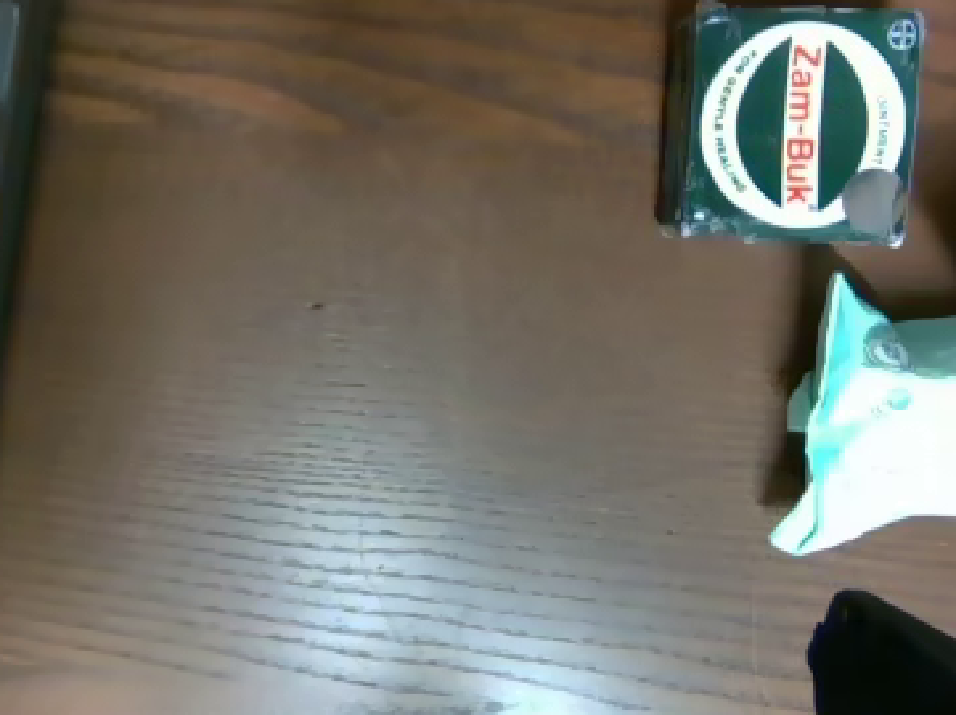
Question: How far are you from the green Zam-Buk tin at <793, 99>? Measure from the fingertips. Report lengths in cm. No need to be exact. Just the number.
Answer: 20

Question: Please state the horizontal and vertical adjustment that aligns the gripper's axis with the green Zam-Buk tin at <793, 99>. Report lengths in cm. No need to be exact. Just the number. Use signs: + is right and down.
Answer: (11, -3)

